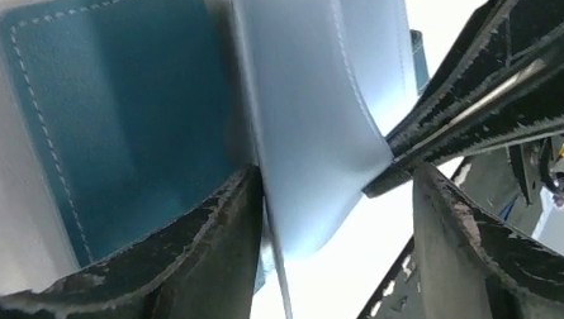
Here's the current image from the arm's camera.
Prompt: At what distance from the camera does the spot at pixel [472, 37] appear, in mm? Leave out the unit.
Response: 178

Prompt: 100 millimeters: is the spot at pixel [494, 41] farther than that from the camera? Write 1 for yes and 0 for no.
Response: 1

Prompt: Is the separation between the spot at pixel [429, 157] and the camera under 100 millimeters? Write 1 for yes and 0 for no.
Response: 0

